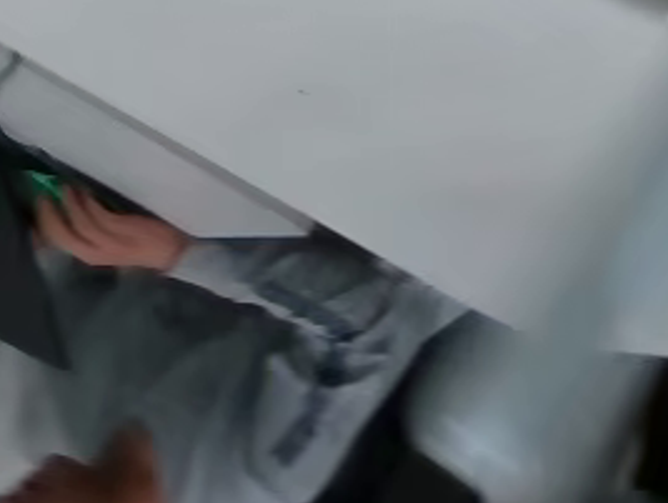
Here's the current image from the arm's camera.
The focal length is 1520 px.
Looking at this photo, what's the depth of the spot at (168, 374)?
About 197 cm.
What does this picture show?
It's a blurry, tilted view of a person in grey clothing beside a white surface, with a hand reaching near a small green glow.
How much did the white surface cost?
Can't tell from a photo.
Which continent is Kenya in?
Kenya is in Africa.
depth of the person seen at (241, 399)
About 190 cm.
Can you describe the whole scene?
A large, plain white surface fills the upper part of this blurry, tilted view. Below it is part of a person in grey clothing, with one hand near a dark object and a small green glow. A blurry pale shape runs down the right side, and a blurry brownish shape is at the bottom left.
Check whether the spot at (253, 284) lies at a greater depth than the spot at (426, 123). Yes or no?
Yes.
